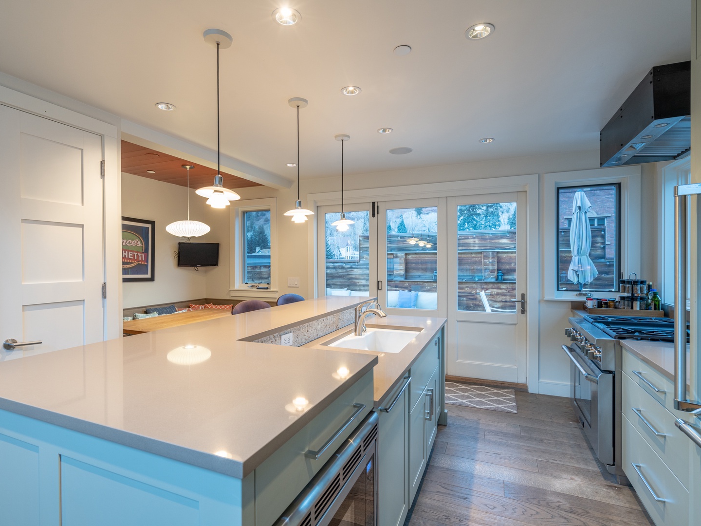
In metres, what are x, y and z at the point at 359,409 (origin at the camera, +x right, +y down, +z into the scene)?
(0.03, 0.45, 1.13)

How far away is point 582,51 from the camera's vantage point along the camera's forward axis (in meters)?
1.91

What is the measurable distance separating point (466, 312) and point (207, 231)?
291 cm

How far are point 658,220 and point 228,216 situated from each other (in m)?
4.86

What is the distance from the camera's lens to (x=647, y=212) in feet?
11.2

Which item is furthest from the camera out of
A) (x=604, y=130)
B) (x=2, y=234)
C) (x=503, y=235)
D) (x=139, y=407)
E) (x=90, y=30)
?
(x=503, y=235)

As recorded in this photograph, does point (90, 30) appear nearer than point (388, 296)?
Yes

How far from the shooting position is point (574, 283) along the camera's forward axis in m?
3.75

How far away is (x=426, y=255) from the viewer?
14.3 feet

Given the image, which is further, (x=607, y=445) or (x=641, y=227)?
(x=641, y=227)

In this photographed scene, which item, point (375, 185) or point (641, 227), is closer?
point (641, 227)

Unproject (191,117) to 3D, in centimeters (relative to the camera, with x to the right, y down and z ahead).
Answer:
(-116, -106, 266)

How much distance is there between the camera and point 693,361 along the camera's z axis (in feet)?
3.92

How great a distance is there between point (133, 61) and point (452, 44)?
1.64 m

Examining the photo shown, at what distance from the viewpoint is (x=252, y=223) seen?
5.16 metres

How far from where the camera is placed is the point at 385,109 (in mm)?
2595

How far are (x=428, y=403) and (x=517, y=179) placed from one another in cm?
263

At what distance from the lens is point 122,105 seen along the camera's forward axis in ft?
7.98

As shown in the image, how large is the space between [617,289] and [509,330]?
3.44 ft

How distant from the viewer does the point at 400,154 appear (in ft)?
12.2

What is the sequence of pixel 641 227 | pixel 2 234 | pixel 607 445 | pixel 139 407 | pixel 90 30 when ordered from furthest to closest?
pixel 641 227 → pixel 607 445 → pixel 2 234 → pixel 90 30 → pixel 139 407

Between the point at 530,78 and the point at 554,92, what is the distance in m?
0.29

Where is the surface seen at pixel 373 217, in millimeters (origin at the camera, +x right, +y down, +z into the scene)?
(276, -552, 4554)
